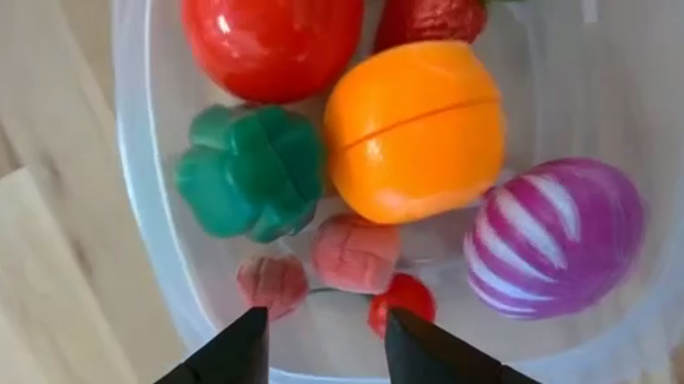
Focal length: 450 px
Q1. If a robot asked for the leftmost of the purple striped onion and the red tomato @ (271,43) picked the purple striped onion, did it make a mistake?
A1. yes

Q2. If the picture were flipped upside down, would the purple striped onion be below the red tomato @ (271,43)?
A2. no

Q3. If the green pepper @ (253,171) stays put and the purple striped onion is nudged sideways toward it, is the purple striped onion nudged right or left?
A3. left

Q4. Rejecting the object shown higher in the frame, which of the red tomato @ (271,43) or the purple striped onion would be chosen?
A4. the purple striped onion

